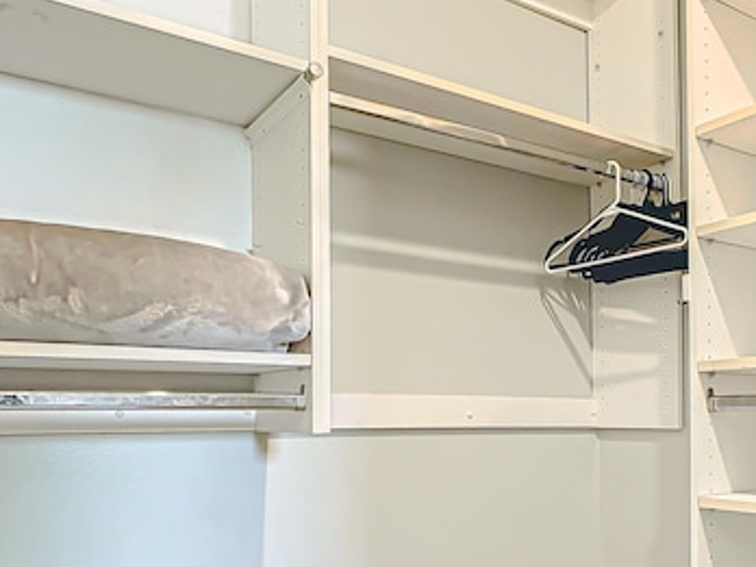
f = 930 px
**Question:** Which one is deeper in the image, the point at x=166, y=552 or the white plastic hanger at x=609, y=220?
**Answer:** the white plastic hanger at x=609, y=220

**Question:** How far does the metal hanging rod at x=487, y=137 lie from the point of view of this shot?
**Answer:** around 2.32m

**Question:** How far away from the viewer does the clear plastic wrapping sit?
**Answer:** around 1.62m

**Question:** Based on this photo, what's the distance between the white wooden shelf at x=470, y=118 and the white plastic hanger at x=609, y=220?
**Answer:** around 0.44m

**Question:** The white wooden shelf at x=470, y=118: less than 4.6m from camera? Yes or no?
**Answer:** yes

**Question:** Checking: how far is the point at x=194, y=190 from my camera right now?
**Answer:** around 2.11m

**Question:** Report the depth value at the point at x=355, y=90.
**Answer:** around 2.16m

